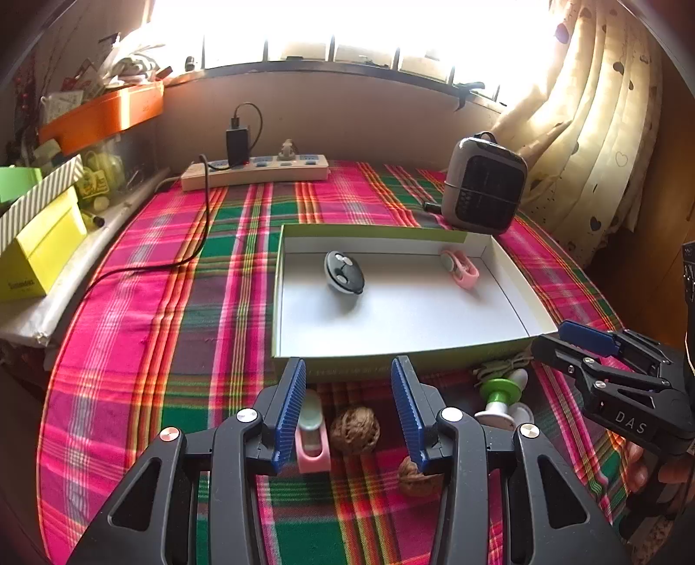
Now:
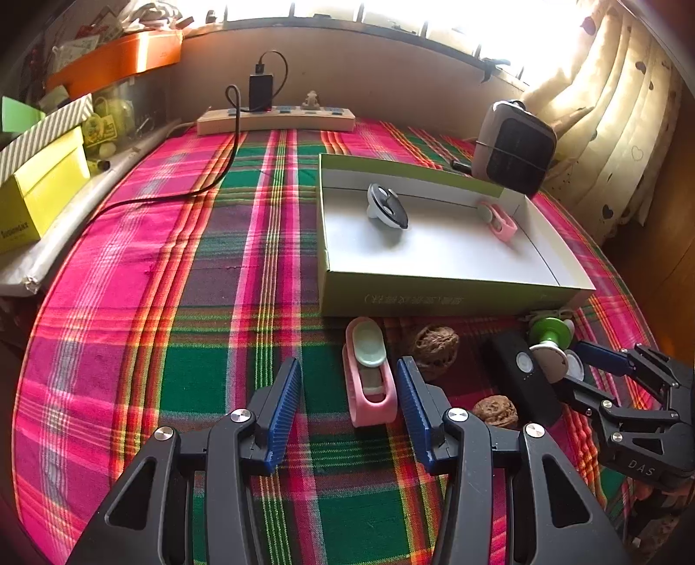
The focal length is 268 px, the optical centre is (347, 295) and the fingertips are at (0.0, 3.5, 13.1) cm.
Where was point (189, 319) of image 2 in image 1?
[178, 384]
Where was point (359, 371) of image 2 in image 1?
[301, 433]
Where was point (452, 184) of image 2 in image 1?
[414, 237]
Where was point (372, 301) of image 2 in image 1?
[317, 374]
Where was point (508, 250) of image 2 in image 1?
[469, 298]
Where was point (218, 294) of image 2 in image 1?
[199, 364]
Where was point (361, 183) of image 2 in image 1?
[323, 247]
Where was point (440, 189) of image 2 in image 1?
[402, 243]
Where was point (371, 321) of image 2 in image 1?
[312, 393]
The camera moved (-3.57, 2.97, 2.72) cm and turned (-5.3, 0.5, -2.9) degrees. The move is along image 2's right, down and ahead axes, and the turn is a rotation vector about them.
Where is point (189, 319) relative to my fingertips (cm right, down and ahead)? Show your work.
Same point in image 1: (178, 384)
Lens distortion: too large to triangulate
Depth ≈ 13.3 cm
Right of the camera ≈ -9.0 cm
Down from the camera ≈ 1.4 cm
Offset = (right, down, depth) - fingertips = (-9.0, 1.4, 13.3) - (0.0, 3.5, 13.1) = (-9.0, -2.1, 0.2) cm
Between the fingers? no
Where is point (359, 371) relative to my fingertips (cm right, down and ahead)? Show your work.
Same point in image 1: (301, 433)
Lens distortion: too large to triangulate
Depth ≈ 11.1 cm
Right of the camera = (x - centre x) × depth / focal length = (359 - 347) × 11.1 / 268 = 0.5 cm
Down from the camera = (y - centre y) × depth / focal length = (371 - 295) × 11.1 / 268 = 3.1 cm
Offset = (right, down, depth) - fingertips = (0.5, 3.1, 11.1) - (0.0, 3.5, 13.1) = (0.5, -0.4, -2.0) cm
Between the fingers? yes
